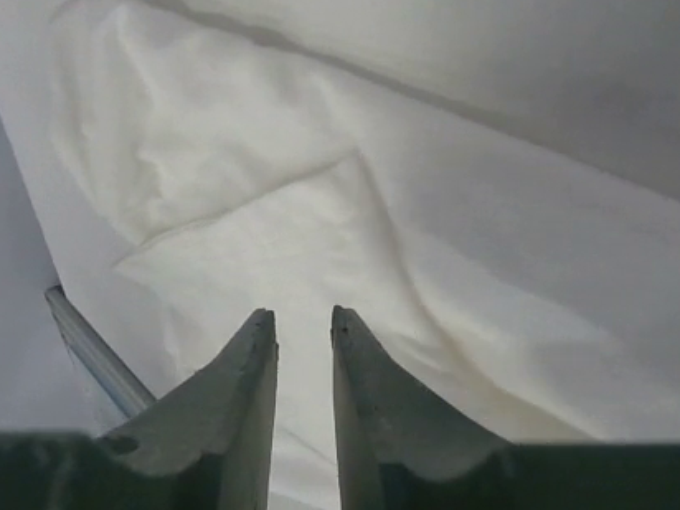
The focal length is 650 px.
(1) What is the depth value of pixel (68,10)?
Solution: 25.6 centimeters.
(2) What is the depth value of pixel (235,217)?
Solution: 23.6 centimeters.
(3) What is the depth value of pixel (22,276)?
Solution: 67.7 centimeters.
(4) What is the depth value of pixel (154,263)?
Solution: 30.6 centimeters.
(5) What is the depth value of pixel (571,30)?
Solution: 12.8 centimeters.
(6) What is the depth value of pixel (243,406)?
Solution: 8.7 centimeters.
